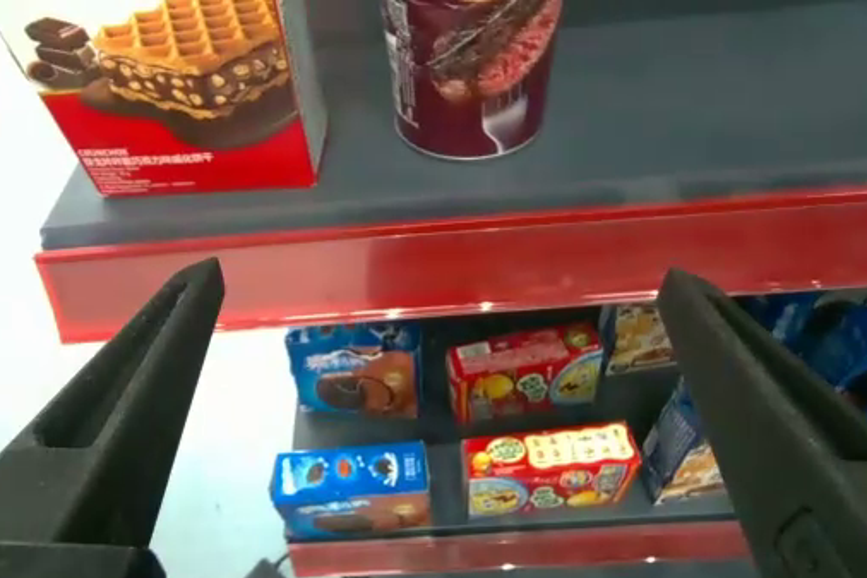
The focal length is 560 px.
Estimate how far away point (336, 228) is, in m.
0.21
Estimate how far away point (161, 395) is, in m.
0.10
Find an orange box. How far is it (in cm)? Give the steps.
Location: (542, 470)
Edge pixels: (467, 479), (639, 460)
Apparent span = sqrt((639 - 467)^2 + (479 - 460)^2) = 173 px
True span: about 14.4 cm
Depth = focal length * true span / apparent span = 560 * 14.4 / 173 = 46.6 cm
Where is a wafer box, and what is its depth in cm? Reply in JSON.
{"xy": [177, 84], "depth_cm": 18.6}
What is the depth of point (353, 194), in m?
0.21
